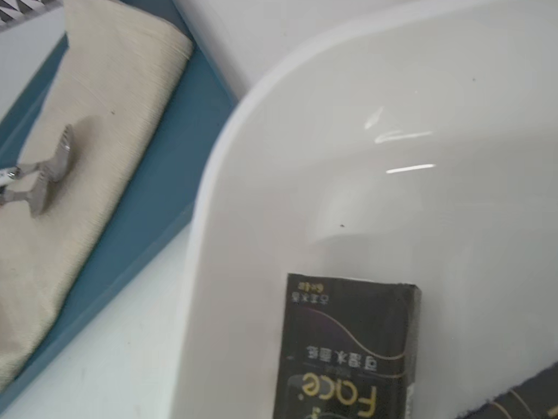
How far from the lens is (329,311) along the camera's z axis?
4.80 inches

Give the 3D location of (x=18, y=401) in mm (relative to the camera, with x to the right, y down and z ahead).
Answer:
(-179, 124, 243)

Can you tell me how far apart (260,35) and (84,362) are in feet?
0.69

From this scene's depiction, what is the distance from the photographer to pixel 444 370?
0.12 metres

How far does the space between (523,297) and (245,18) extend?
19.7cm

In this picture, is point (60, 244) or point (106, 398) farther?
point (60, 244)

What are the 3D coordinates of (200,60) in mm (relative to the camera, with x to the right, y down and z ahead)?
(-48, -84, 230)

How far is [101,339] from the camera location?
0.22m

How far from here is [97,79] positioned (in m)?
0.26

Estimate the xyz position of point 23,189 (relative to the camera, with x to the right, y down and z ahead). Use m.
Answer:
(-0.192, -0.013, 0.276)

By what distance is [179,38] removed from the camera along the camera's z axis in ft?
0.72

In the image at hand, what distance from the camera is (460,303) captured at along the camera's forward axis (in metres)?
0.13

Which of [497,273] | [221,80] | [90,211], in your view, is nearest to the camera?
[497,273]

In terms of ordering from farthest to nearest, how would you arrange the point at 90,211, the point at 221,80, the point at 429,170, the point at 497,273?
the point at 90,211 > the point at 221,80 > the point at 429,170 > the point at 497,273

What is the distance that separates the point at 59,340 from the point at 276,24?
218mm

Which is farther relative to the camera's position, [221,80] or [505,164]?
[221,80]

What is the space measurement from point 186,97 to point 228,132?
0.13 metres

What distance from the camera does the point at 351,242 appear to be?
0.15m

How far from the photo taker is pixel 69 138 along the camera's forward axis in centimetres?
24.6

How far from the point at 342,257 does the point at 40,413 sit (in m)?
0.22

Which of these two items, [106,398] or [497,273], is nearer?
[497,273]

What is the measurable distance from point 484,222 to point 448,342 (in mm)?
42

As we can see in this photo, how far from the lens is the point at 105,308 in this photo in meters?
0.22
